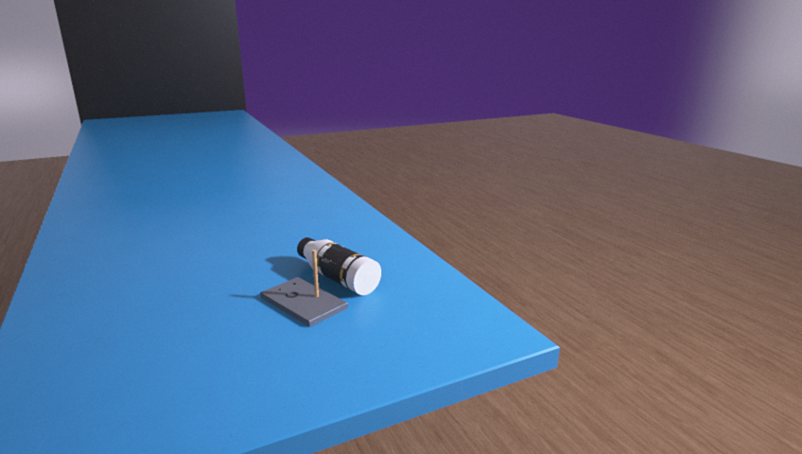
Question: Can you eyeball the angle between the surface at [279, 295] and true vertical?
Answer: 90°

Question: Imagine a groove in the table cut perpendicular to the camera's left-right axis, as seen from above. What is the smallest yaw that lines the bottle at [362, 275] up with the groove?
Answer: 45°

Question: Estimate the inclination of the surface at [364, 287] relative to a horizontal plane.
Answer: 90°

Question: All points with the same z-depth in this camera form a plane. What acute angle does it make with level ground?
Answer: 68°

